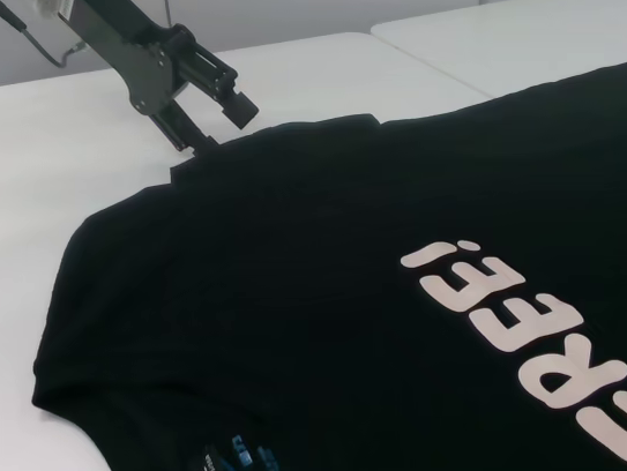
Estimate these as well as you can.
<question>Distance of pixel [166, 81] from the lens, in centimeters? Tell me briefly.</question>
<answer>48.0 centimetres.</answer>
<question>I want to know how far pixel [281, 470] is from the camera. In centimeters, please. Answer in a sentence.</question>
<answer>Pixel [281, 470] sits about 29.8 centimetres away.</answer>
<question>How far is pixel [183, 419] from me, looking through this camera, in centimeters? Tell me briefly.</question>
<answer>Looks like 32.3 centimetres.</answer>
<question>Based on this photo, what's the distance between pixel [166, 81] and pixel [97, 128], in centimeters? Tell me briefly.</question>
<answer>approx 17.2 centimetres</answer>
